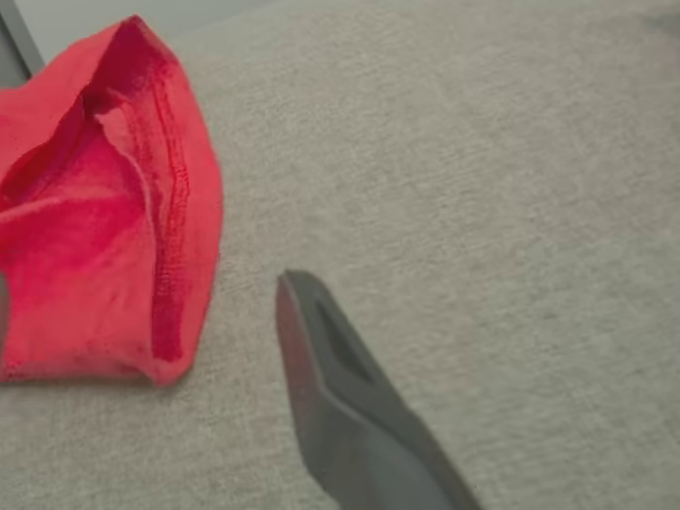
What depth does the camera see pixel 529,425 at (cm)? 15.4 centimetres.
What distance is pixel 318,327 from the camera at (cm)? 9.6 centimetres.
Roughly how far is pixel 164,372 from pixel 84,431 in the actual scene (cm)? 2.5 centimetres.
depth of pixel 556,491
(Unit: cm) 14.4 centimetres.
